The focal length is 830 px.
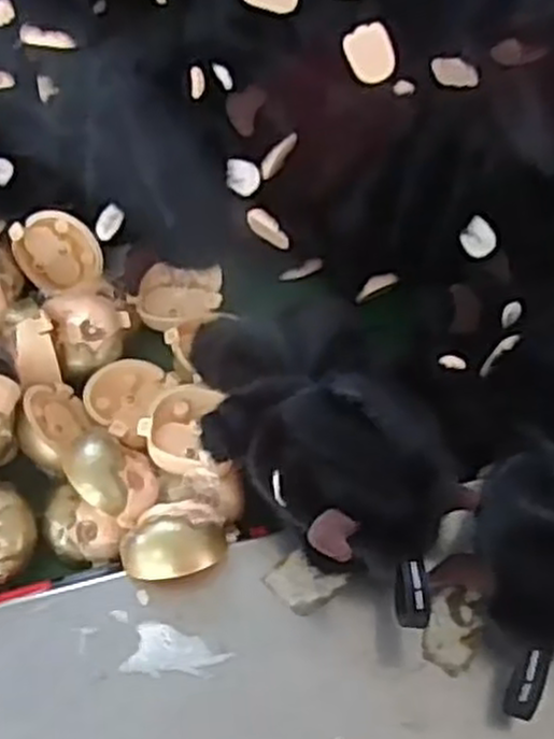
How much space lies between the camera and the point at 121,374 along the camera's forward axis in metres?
0.434

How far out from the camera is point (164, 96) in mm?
417

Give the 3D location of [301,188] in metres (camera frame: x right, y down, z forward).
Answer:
(0.011, -0.089, 0.436)

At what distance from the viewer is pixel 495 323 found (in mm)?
425

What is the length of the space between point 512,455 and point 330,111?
0.624 feet

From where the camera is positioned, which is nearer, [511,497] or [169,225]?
[511,497]

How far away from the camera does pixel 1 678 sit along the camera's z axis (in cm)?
33.4

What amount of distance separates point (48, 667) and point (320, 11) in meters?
0.323

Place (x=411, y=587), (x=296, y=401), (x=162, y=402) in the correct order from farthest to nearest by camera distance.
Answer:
1. (x=162, y=402)
2. (x=296, y=401)
3. (x=411, y=587)

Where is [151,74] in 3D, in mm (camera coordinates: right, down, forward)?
(-62, -140, 421)

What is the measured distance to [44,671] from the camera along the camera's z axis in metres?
0.334

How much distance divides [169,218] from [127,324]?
59mm

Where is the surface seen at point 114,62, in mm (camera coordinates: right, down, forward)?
(-80, -147, 425)

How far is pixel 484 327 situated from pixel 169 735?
247 millimetres

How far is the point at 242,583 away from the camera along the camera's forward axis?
0.361 m

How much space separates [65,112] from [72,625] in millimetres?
262

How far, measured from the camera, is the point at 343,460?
33.7 centimetres

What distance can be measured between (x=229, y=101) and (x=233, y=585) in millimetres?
235

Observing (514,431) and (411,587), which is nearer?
(411,587)

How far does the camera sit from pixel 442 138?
17.17 inches

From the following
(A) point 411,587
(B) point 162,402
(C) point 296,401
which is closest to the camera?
(A) point 411,587

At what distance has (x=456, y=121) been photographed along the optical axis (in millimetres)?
435

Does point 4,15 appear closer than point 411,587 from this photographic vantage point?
No
